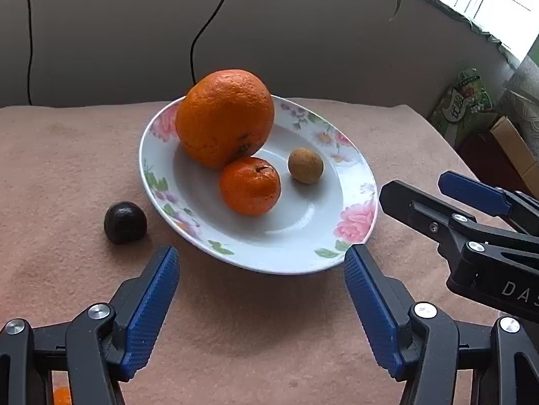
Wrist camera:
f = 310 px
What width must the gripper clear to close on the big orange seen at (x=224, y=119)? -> 69 mm
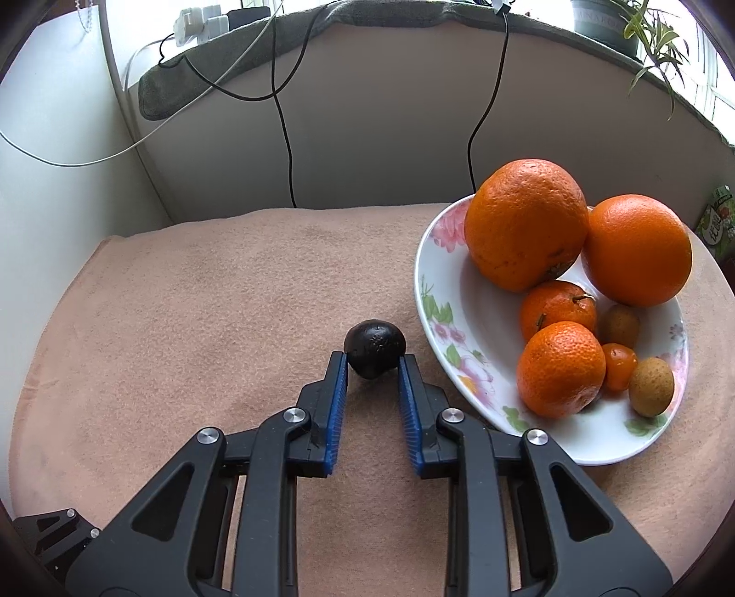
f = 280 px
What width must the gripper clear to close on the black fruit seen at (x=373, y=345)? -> 26 mm
